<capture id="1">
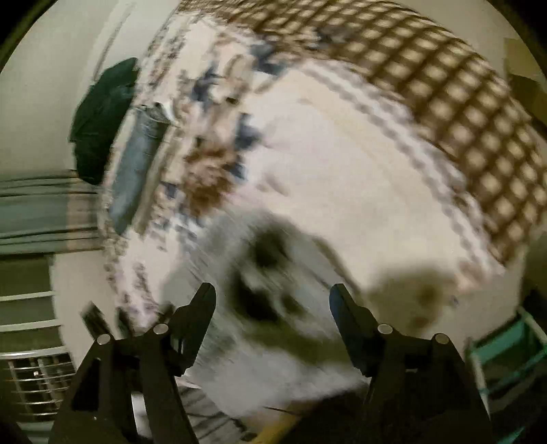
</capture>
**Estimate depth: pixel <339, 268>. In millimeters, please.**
~232 millimetres

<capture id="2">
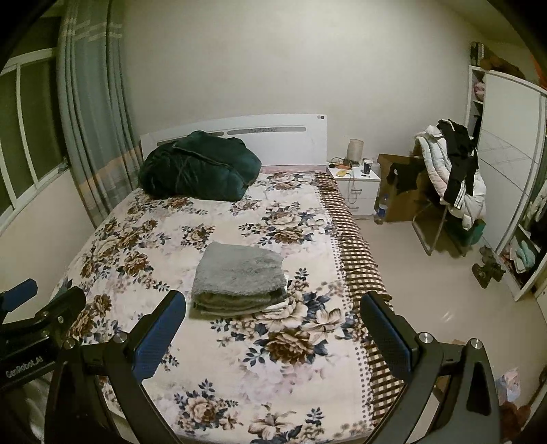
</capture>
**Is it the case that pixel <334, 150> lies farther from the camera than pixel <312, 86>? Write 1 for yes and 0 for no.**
1

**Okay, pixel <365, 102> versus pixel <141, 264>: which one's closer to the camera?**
pixel <141, 264>

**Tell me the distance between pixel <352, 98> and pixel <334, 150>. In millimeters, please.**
~722 millimetres

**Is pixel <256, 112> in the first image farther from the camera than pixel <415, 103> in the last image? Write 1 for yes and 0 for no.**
0

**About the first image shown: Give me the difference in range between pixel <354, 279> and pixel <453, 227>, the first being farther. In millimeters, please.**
~64 millimetres

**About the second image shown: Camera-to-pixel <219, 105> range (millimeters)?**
~2118 millimetres

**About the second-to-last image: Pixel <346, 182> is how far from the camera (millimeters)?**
~217 millimetres

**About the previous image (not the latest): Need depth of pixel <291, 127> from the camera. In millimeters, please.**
~241 millimetres

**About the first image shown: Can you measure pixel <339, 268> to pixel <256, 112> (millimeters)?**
~235 millimetres

